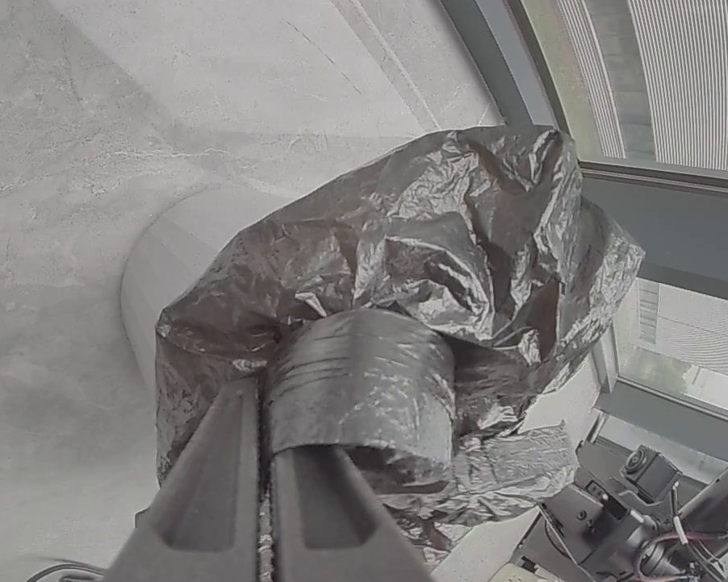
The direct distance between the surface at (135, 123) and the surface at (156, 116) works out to 18 mm.
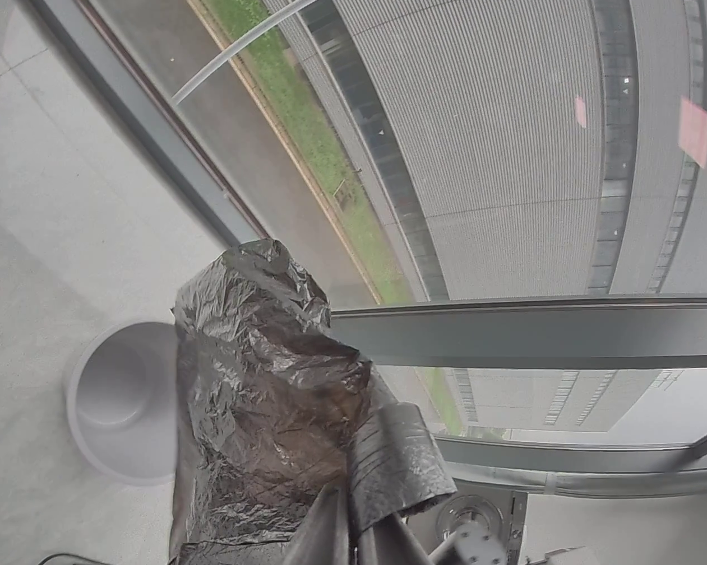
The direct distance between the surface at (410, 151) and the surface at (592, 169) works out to 335 mm.
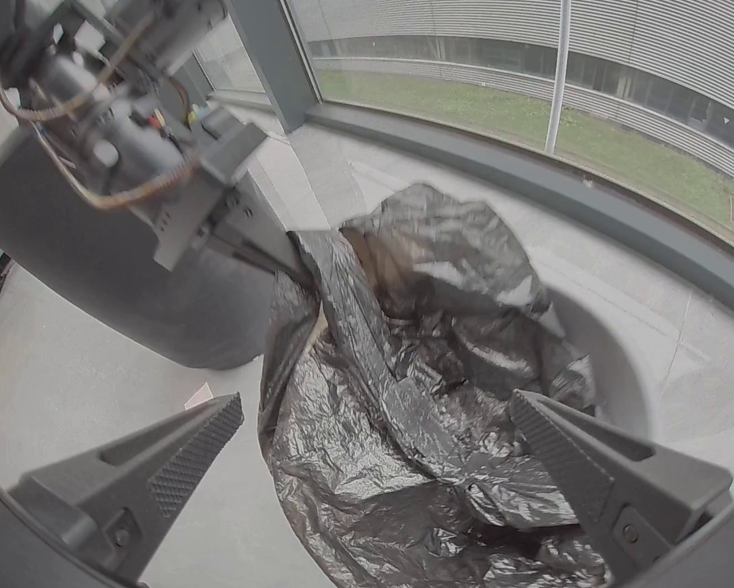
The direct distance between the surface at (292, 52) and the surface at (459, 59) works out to 573 mm.
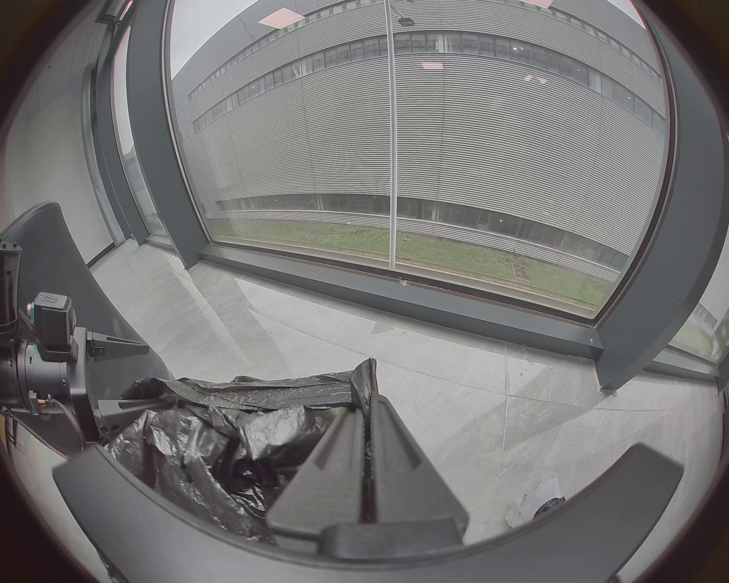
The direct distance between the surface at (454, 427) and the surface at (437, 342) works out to 166 mm.
